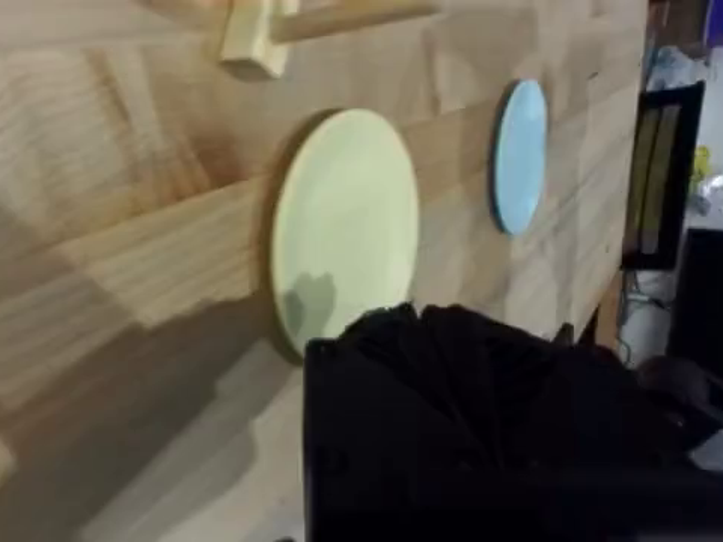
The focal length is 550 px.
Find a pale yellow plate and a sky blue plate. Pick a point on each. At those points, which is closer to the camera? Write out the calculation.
Pale yellow plate: at (345, 226), depth ≈ 24.3 cm
Sky blue plate: at (520, 155), depth ≈ 41.7 cm
Depths: 24.3 < 41.7
Closer: pale yellow plate
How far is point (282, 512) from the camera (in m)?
0.24
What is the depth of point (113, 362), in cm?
15.8
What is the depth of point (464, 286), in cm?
37.6
